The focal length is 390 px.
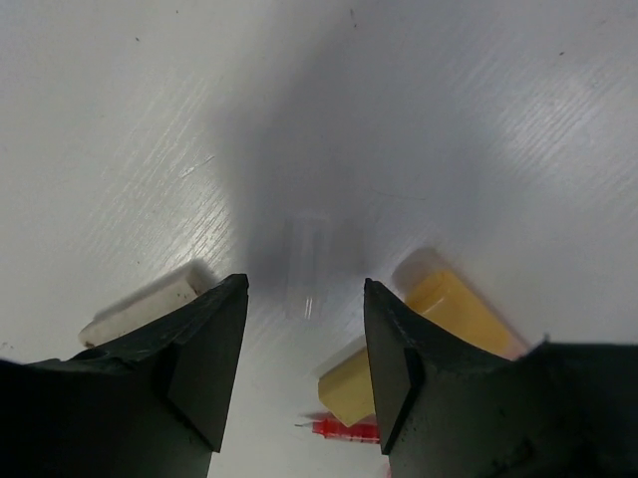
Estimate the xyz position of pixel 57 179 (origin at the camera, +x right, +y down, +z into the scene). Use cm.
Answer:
(-9.7, -2.3, 14.3)

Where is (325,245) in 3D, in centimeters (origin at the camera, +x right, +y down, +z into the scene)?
(0.3, 0.1, 15.4)

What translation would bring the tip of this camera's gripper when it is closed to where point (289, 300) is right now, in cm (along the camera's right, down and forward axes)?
(-0.6, 0.7, 1.3)

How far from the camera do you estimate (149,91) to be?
0.436 ft

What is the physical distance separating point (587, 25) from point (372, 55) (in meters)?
0.07

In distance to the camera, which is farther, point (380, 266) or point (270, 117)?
point (380, 266)

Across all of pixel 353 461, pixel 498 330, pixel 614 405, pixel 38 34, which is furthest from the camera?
pixel 353 461

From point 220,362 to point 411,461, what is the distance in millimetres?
59

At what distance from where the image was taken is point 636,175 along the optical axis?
5.74 inches

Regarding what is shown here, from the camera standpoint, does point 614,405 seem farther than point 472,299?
No

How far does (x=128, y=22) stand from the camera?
0.412ft

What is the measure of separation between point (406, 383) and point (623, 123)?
0.13 metres

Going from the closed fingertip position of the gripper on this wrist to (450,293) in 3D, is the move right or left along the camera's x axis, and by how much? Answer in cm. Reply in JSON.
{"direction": "right", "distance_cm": 5.5}

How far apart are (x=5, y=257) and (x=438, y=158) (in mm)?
172

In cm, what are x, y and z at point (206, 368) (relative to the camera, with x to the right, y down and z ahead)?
(-2.9, 3.2, 10.0)

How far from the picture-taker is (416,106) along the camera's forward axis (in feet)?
0.45

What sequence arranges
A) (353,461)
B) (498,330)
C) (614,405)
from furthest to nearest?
(353,461), (498,330), (614,405)

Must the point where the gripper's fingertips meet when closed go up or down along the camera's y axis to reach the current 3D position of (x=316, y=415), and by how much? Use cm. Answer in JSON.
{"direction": "down", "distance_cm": 6.5}

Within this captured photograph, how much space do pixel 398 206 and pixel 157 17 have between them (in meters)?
0.10

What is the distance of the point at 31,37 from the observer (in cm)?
12.7

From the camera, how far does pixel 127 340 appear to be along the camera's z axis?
0.09 metres

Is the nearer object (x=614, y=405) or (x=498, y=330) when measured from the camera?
(x=614, y=405)

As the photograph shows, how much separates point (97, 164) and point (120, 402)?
11.1cm

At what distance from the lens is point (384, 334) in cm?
9.9

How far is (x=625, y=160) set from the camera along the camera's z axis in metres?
0.14

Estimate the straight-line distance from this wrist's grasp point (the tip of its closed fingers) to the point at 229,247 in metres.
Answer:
0.03

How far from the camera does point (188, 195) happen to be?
14.6 centimetres
